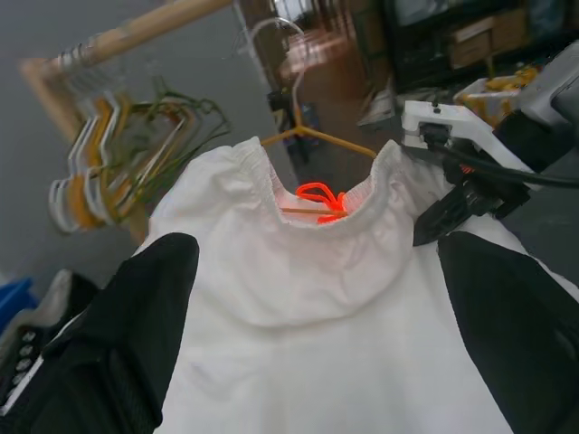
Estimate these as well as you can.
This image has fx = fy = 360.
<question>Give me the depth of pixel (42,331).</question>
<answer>42.3 cm</answer>
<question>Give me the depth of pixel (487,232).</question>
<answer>29.7 cm</answer>
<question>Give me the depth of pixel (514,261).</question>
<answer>7.6 cm</answer>
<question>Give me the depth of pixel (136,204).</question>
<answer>42.9 cm</answer>
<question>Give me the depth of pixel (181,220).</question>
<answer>28.7 cm</answer>
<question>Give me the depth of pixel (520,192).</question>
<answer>26.4 cm</answer>
